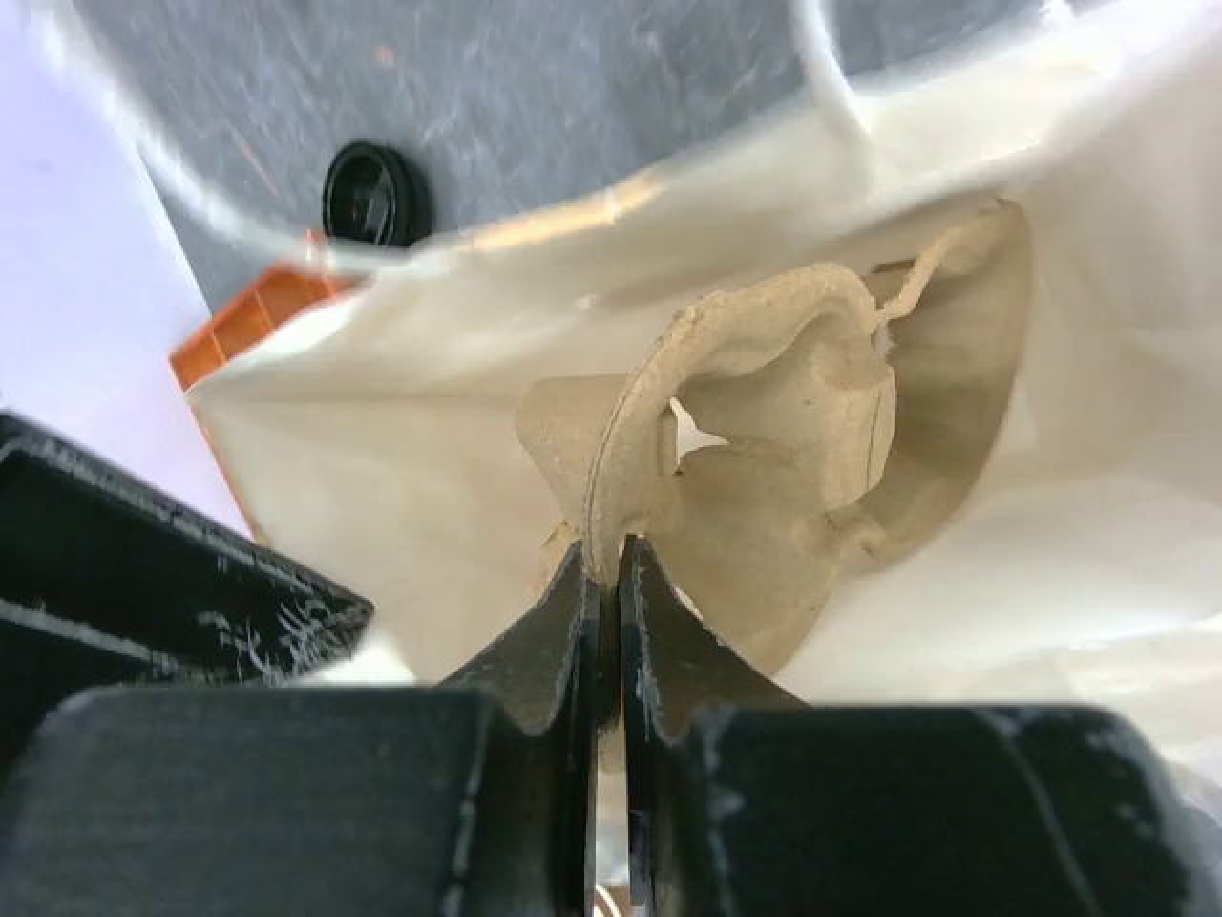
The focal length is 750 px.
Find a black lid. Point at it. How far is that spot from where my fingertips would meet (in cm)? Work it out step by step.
Where the fingertips would meet: at (613, 554), depth ≈ 14.9 cm
Black lid: at (375, 195), depth ≈ 52.9 cm
Forward = object depth - fingertip depth = 52.9 - 14.9 = 38.0 cm
Right of the fingertips ≈ -17.3 cm
Down from the fingertips ≈ -20.7 cm
Distance = √(forward² + right² + down²) = √(38.0² + (-17.3)² + (-20.7)²) = 46.6 cm
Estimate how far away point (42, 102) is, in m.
0.65
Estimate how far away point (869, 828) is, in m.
0.03
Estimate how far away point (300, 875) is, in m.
0.03
